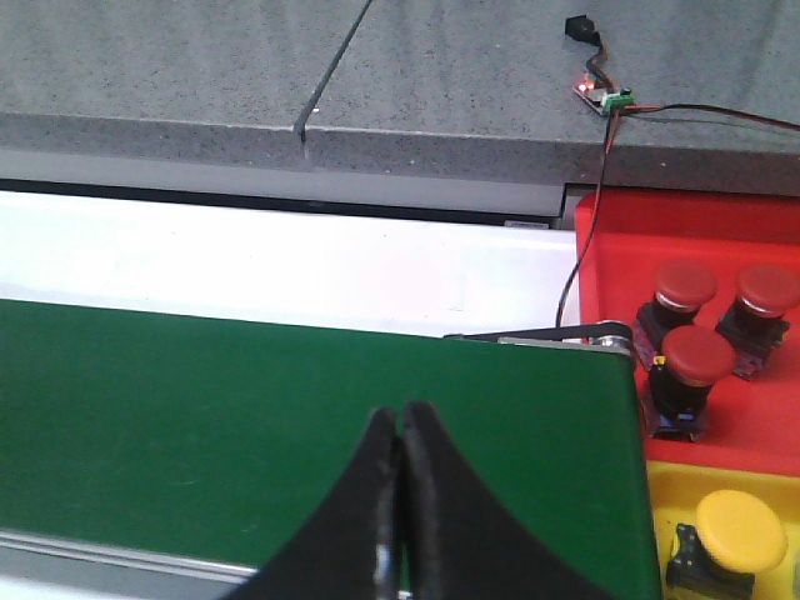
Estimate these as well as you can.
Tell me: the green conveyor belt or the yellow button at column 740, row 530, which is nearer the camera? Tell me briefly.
It looks like the yellow button is nearer.
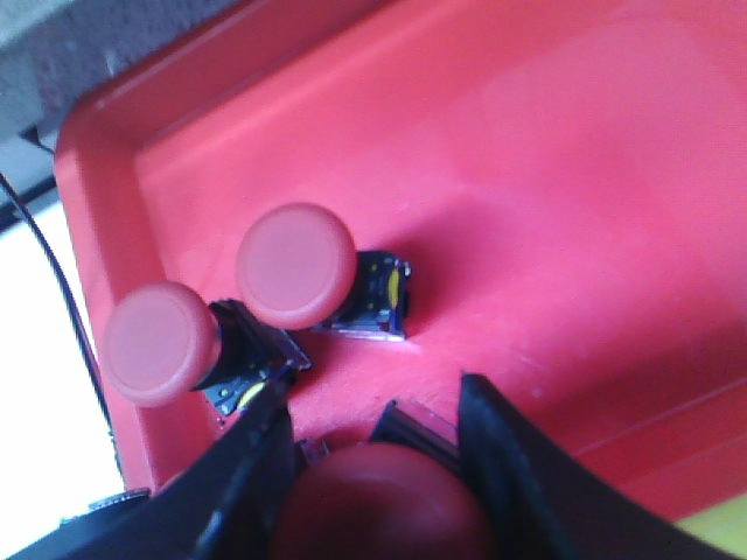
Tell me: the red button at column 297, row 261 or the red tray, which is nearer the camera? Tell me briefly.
It looks like the red button is nearer.
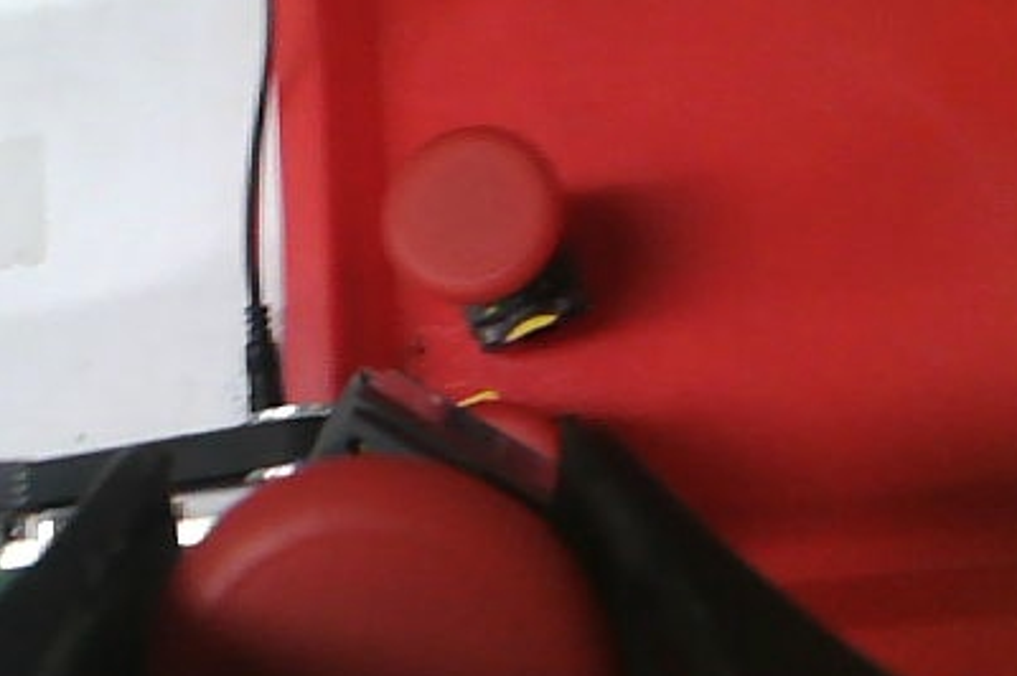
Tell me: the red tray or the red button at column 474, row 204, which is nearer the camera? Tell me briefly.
It looks like the red button is nearer.
